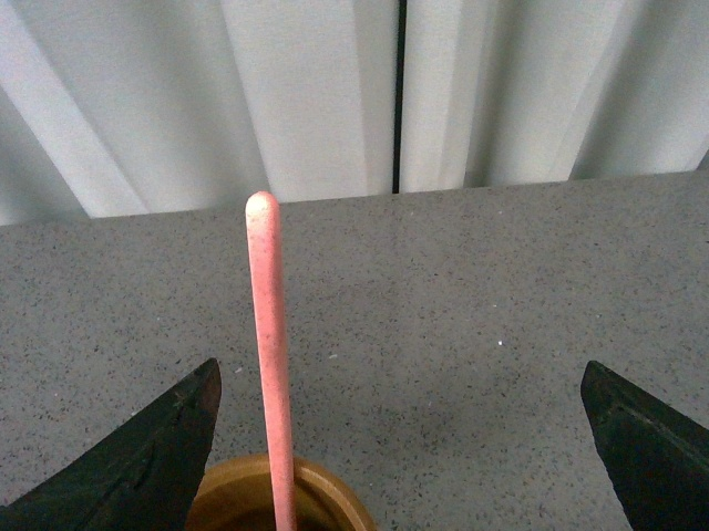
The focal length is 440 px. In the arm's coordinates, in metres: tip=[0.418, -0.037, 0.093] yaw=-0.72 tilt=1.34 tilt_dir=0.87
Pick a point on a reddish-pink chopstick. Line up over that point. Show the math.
Reddish-pink chopstick: pixel (268, 344)
Going straight down, the gripper lands: below the image
Offset right in the image ≈ -0.030 m
Offset up in the image ≈ 0.011 m
Image right, in the arm's axes = (cos(yaw), sin(yaw)) = (cos(-0.72), sin(-0.72)) = (0.752, -0.659)
Image up, in the arm's axes = (-sin(yaw), cos(yaw)) = (0.659, 0.752)
Move = offset right × image right + offset up × image up = -0.030 × (0.752, -0.659) + 0.011 × (0.659, 0.752) = (-0.015, 0.028) m
Target = tip + move = (0.418, -0.037) + (-0.015, 0.028) = (0.403, -0.009) m
Distance to move = √((-0.015)² + 0.028²) = 0.032 m
Lined up already (within 0.02 m)? 0.032 ≥ 0.02, so no
